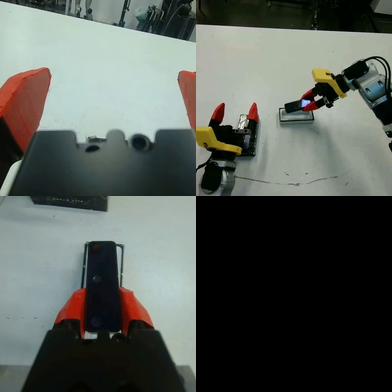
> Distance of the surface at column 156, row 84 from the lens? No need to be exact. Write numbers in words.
Forty centimetres
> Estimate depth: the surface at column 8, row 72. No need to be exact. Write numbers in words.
Thirty-three centimetres
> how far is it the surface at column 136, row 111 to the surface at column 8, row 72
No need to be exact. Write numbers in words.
Twenty-three centimetres
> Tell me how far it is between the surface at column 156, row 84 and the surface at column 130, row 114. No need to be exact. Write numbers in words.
Fourteen centimetres
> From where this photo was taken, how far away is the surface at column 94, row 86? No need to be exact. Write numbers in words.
Thirty-four centimetres
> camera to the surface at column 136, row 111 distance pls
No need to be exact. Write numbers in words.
Thirty-one centimetres
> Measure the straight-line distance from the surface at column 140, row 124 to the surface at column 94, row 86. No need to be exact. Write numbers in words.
Eleven centimetres
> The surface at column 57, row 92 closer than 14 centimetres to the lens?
No
